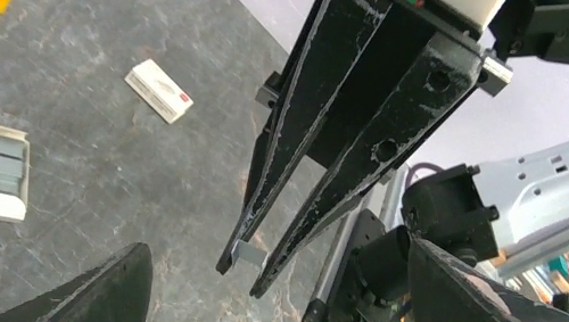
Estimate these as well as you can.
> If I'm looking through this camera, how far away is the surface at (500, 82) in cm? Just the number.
18.4
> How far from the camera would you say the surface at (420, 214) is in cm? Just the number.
43.3
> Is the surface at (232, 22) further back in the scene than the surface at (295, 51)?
Yes.
